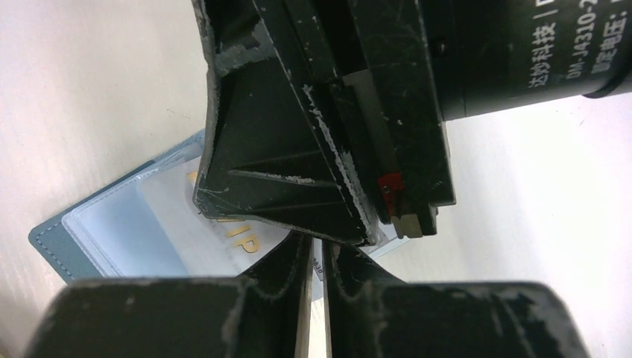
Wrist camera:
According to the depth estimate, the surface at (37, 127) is 14.2 cm from the camera.
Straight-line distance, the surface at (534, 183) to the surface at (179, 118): 21.4 cm.
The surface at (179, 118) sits 15.5 cm from the camera.
